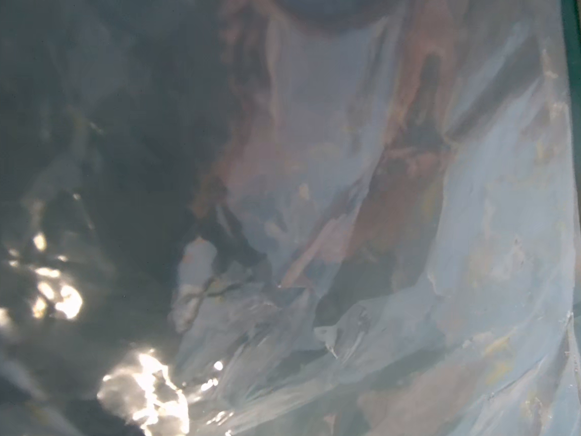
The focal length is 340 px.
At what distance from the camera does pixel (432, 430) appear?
14.2 centimetres

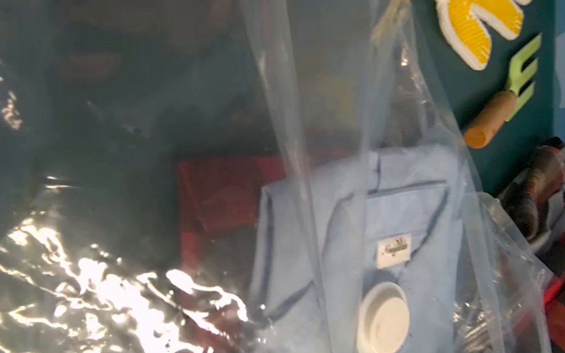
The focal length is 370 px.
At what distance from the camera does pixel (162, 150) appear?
16.7 centimetres

